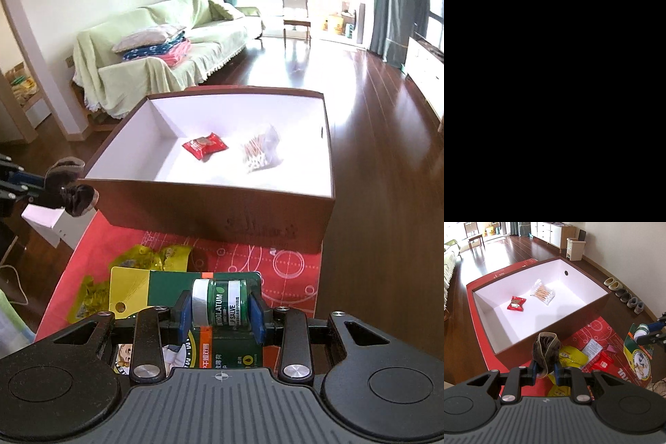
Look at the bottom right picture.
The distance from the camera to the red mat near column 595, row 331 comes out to 397 mm.
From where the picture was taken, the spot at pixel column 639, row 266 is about 1236 mm away.
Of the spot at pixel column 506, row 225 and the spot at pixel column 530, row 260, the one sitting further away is the spot at pixel column 506, row 225.
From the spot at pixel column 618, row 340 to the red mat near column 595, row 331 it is 87 mm.
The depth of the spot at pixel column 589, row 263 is 1974 mm.
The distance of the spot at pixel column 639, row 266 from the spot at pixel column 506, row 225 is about 3885 mm.
